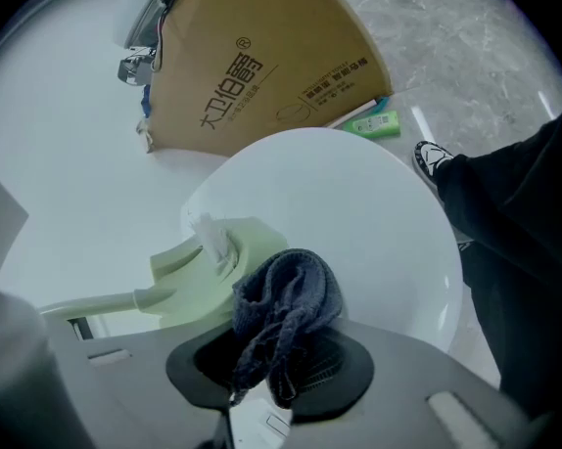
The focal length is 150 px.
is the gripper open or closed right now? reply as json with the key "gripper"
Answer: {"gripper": "closed"}
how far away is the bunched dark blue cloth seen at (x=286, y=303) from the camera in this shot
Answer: About 7.7 centimeters.
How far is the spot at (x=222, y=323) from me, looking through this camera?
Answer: Approximately 6.9 centimeters.
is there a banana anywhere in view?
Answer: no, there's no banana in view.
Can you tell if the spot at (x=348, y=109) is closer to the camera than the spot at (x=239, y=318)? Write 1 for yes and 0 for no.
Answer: 0
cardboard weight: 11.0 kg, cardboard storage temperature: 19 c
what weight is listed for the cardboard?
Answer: 11.0 kg
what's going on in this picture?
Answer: a dark blue cloth is at the gripper above a rounded white surface, with a pale green scoop, some brown cardboard and a person's leg nearby.
